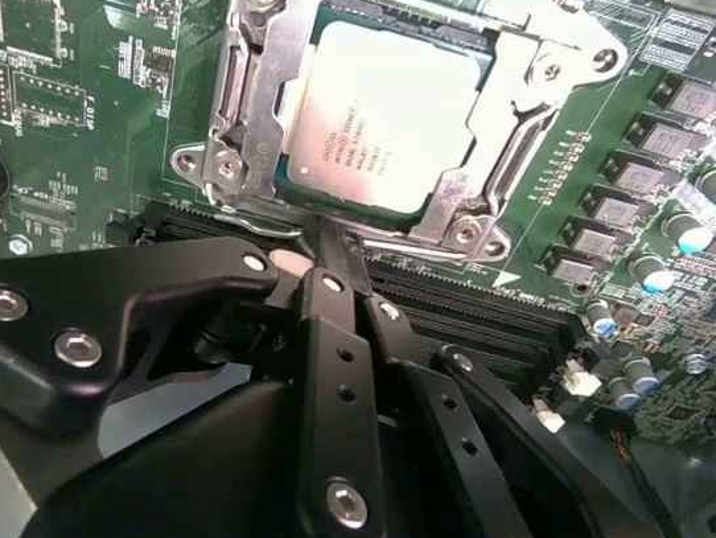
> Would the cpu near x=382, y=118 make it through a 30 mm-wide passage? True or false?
false
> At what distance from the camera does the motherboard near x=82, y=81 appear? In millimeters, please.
142 mm
